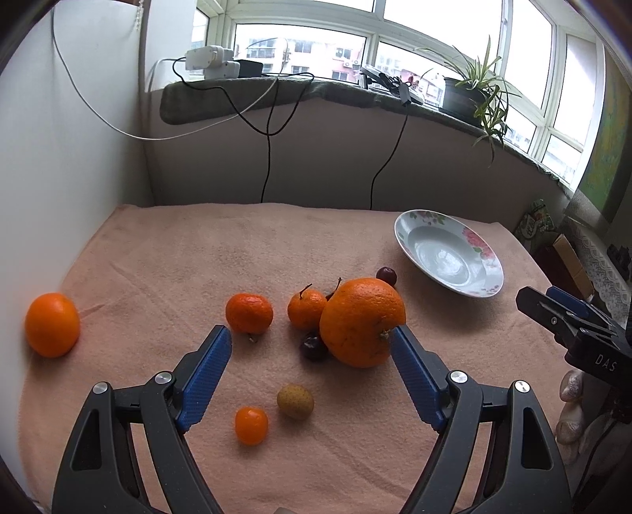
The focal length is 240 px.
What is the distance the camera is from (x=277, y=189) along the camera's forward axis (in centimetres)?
48.7

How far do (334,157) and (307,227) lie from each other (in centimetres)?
21.3

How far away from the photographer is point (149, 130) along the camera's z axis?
0.357 m

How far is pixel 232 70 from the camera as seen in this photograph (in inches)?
13.31

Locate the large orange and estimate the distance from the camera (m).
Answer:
(362,322), 0.165 m

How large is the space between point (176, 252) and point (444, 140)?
58.0 cm

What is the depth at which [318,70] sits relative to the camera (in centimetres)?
92.9

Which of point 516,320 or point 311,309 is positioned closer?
point 311,309

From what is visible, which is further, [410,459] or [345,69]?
[345,69]

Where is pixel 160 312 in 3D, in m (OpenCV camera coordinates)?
(-0.148, 0.049, 0.203)

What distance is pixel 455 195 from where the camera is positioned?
1.845ft

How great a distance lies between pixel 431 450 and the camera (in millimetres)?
134

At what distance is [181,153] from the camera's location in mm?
405

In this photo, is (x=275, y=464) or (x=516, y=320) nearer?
(x=275, y=464)

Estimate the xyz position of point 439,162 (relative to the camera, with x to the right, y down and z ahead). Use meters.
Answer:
(0.308, -0.242, 0.491)

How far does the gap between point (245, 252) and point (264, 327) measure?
11.3 cm

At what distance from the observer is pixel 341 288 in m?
0.188

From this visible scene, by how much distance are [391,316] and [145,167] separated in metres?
0.532
